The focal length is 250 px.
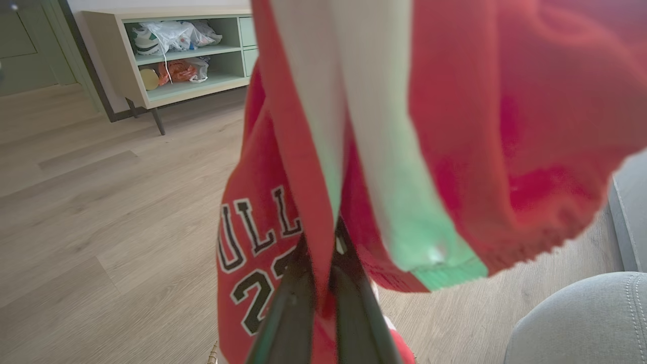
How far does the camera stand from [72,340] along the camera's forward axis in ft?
1.648

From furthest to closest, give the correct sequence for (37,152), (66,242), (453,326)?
1. (37,152)
2. (66,242)
3. (453,326)

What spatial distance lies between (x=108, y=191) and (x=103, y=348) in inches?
23.92

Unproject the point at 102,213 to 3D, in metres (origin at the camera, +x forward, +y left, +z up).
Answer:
(0.807, 0.720, -0.103)

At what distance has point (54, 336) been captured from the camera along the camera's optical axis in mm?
503

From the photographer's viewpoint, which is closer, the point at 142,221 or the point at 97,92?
the point at 142,221

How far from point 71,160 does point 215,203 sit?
2.356ft

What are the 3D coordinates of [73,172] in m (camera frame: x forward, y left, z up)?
(0.969, 0.989, 0.038)

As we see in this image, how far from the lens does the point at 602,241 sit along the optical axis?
84.5 cm

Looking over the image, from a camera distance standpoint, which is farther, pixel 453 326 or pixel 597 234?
pixel 597 234

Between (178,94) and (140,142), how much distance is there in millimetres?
304

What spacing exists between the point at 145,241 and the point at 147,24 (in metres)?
1.075

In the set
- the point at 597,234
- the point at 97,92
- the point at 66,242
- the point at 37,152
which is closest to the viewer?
the point at 66,242

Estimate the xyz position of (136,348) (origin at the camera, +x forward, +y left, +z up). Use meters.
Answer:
(0.499, 0.380, -0.340)

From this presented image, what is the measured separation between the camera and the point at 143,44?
1174mm

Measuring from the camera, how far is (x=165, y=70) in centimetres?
131.8

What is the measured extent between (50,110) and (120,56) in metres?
0.824

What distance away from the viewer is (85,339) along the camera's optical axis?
0.504 metres

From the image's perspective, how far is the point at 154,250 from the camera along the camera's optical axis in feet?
2.309

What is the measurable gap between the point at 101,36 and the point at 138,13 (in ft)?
0.623

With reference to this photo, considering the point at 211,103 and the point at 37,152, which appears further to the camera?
the point at 211,103

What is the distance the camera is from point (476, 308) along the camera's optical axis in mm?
624

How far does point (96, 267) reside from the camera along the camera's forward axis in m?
0.645
